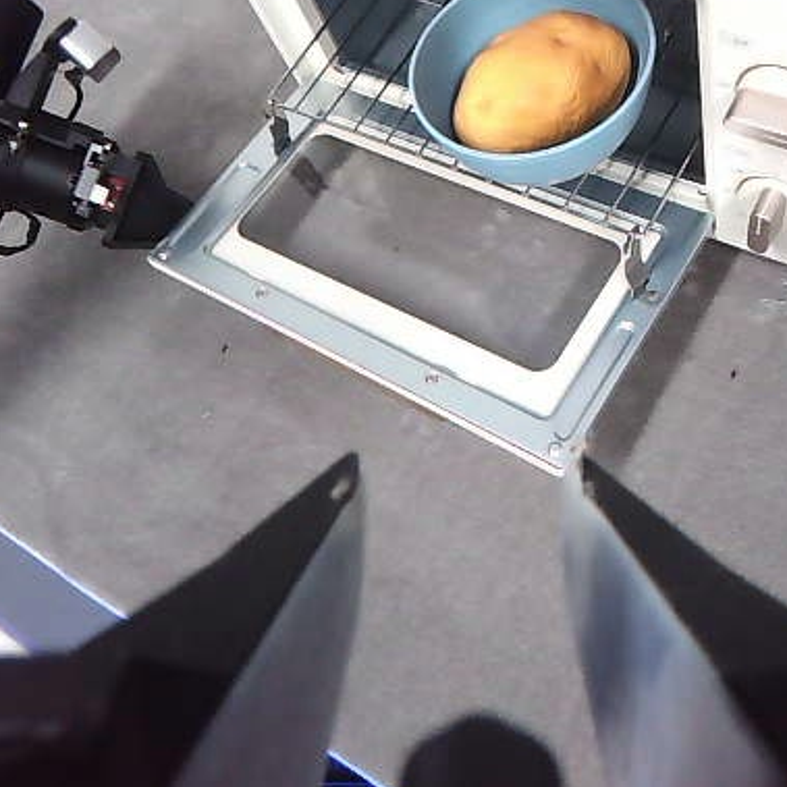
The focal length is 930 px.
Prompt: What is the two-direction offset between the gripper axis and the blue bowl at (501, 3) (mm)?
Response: To line the gripper up with the blue bowl at (501, 3) in its own frame, it should move 19 mm right and 40 mm up.

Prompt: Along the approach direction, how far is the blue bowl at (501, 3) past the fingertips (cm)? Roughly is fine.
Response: Along the gripper's pointing direction, the blue bowl at (501, 3) lies ahead of the fingertips by 37 cm.

